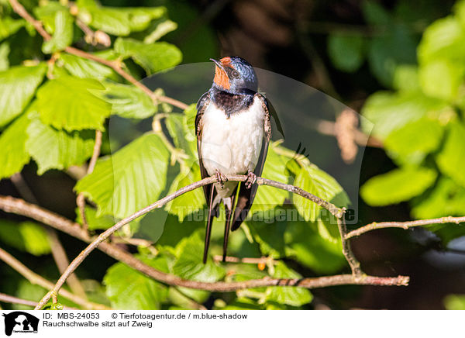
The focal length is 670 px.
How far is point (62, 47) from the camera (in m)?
0.545
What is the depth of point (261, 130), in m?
0.453
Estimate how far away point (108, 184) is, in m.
0.498
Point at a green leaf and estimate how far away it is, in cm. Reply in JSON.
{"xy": [128, 177], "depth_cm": 49.4}
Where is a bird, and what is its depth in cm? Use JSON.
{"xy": [231, 141], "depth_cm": 45.2}
